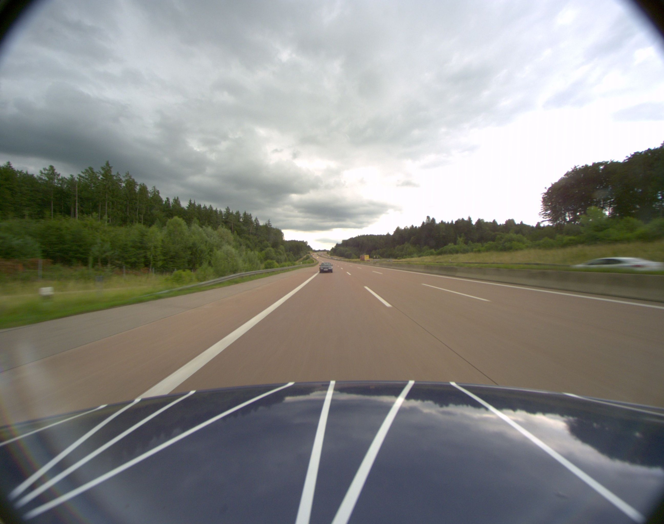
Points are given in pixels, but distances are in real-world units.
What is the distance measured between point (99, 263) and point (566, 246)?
7136cm

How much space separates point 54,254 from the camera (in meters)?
27.7

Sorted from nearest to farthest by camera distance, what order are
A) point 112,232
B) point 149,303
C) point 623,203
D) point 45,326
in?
point 45,326 → point 149,303 → point 112,232 → point 623,203

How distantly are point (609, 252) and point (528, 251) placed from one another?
1537cm

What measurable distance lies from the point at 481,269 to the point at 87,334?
1966 centimetres

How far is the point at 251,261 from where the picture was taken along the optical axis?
3640cm

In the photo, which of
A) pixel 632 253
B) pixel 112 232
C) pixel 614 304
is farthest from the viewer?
pixel 112 232

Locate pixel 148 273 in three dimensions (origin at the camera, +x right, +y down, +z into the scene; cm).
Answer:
(-2932, 137, 3697)

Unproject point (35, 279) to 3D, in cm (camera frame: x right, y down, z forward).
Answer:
(-2707, 139, 2122)

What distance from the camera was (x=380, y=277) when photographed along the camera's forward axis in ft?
69.4

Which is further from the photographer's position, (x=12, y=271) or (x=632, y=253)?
(x=632, y=253)

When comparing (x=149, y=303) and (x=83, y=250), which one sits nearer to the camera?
(x=149, y=303)

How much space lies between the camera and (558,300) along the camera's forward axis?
8461mm

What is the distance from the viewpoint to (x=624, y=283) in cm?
806

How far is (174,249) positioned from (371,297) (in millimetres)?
45307

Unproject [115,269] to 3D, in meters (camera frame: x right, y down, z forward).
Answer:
(-28.31, 0.64, 30.24)

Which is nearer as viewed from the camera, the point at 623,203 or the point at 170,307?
the point at 170,307

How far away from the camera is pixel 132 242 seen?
3593 centimetres

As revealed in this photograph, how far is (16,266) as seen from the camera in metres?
21.0

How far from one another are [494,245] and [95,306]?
69656 mm

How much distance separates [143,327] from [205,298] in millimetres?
5173

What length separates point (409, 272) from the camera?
27173 mm

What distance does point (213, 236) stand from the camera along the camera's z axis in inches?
2391
